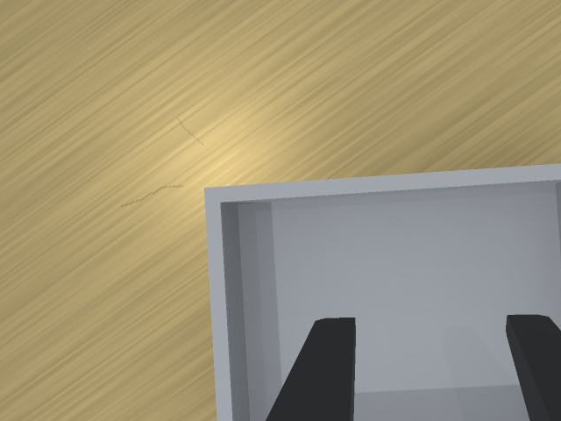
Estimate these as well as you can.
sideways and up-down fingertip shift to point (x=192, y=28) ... Left: 67 millimeters, up: 36 millimeters.
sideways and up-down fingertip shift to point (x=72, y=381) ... Left: 104 millimeters, down: 62 millimeters.
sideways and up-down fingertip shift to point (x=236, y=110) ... Left: 53 millimeters, up: 13 millimeters.
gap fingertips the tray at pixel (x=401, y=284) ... 68 millimeters.
